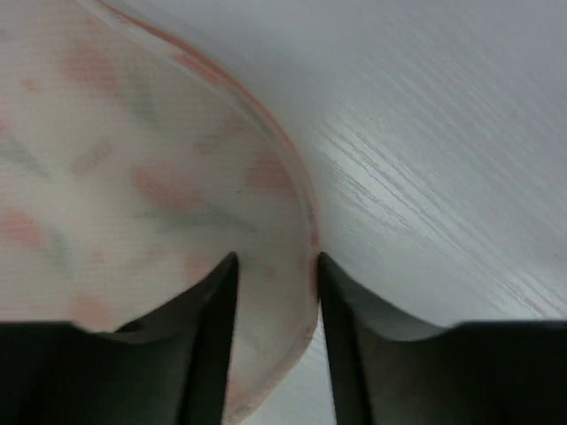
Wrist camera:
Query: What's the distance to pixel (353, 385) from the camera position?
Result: 7.7 centimetres
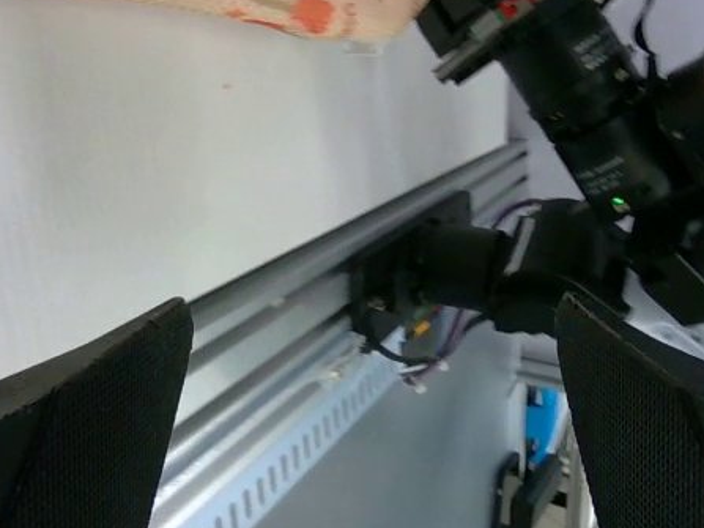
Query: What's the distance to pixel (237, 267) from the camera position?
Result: 30.6 centimetres
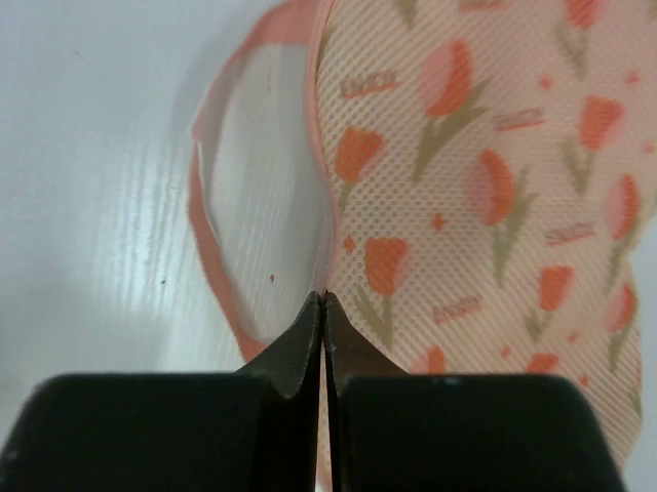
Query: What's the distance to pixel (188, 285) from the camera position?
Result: 19.8 centimetres
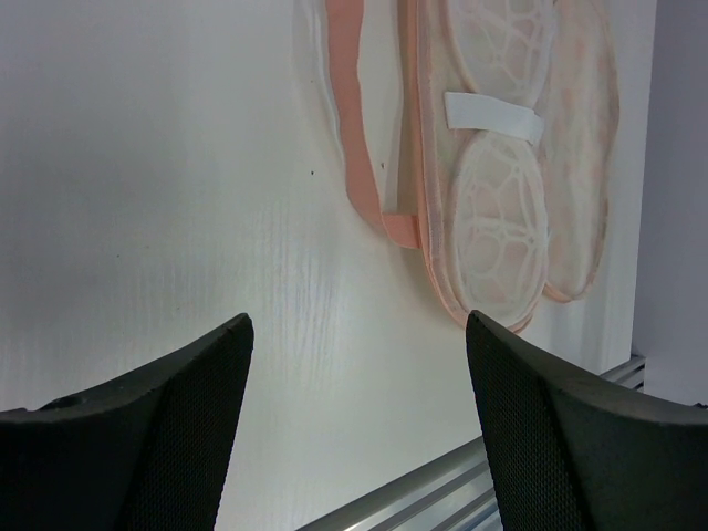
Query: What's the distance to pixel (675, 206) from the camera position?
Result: 66.4 centimetres
